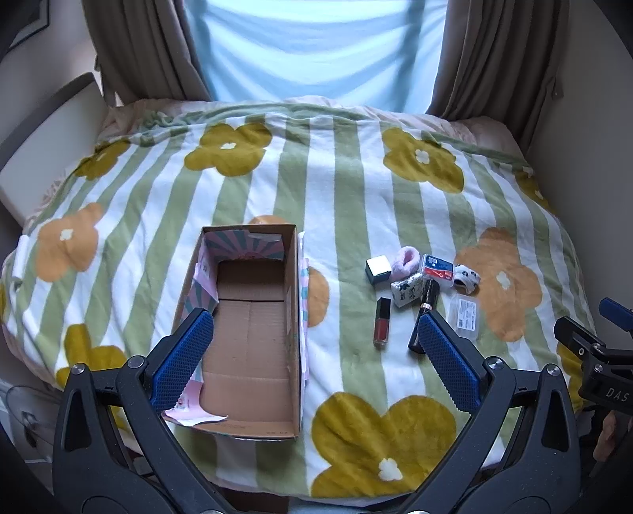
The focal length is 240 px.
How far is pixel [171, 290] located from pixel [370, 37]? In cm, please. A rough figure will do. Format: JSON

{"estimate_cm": 113}

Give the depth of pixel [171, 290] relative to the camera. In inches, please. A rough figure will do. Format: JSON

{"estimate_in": 16}

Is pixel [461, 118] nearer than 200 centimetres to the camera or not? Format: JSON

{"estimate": true}

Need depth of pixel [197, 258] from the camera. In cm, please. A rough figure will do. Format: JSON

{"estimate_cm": 35}

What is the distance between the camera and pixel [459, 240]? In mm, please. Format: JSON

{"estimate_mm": 500}

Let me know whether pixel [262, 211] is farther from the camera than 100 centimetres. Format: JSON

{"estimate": false}

